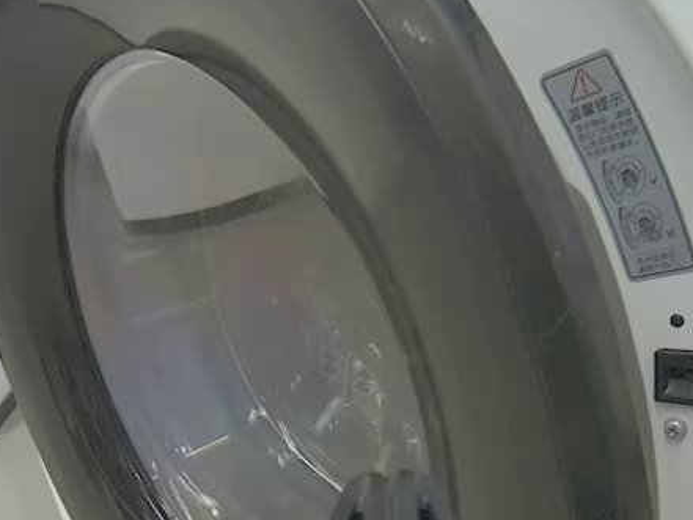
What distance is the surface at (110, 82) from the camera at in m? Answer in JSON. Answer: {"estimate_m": 0.414}
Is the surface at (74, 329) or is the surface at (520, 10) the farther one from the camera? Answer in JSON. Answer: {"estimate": "surface at (74, 329)"}
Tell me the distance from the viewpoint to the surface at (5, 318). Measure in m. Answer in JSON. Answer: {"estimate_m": 0.511}
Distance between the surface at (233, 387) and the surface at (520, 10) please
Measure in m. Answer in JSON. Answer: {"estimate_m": 0.285}
